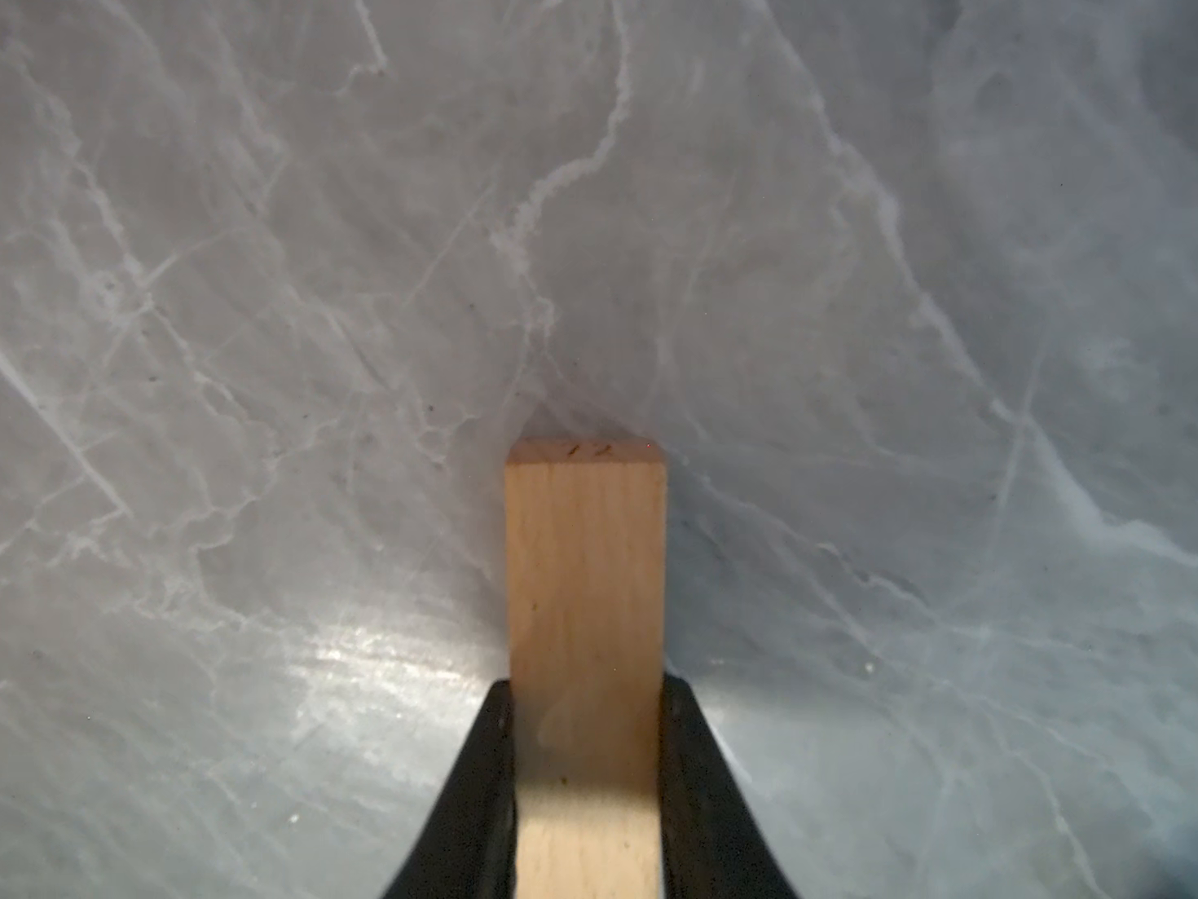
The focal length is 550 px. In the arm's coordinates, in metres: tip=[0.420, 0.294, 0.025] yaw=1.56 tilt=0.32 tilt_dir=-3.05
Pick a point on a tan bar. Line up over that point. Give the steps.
Tan bar: pixel (586, 566)
Spot straight below the gripper: (585, 709)
Error right in the picture ≈ 0.001 m
Error up in the picture ≈ 0.027 m
Picture right, in the arm's axes = (cos(yaw), sin(yaw)) = (cos(1.56), sin(1.56)) = (0.011, 1.000)
Picture up, in the arm's axes = (-sin(yaw), cos(yaw)) = (-1.000, 0.011)
Move = error right × picture right + error up × picture up = 0.001 × (0.011, 1.000) + 0.027 × (-1.000, 0.011) = (-0.027, 0.001) m
Target = tip + move = (0.420, 0.294) + (-0.027, 0.001) = (0.393, 0.295) m
Distance to move = √((-0.027)² + 0.001²) = 0.027 m
Lined up to begin with (within 0.02 m)? 0.027 ≥ 0.02, so no
